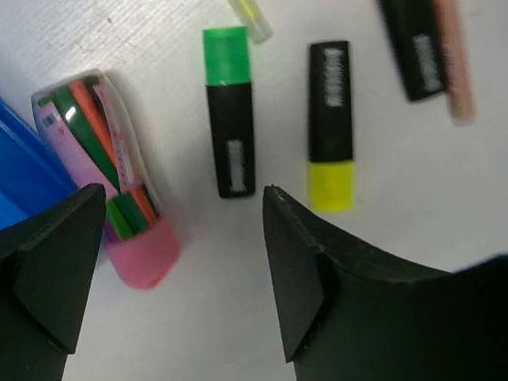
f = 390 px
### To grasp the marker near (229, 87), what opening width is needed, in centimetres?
Looks like 2.5 centimetres.

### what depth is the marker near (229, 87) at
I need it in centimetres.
I'd estimate 22.8 centimetres.

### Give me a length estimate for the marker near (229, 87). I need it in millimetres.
It's about 102 millimetres long.

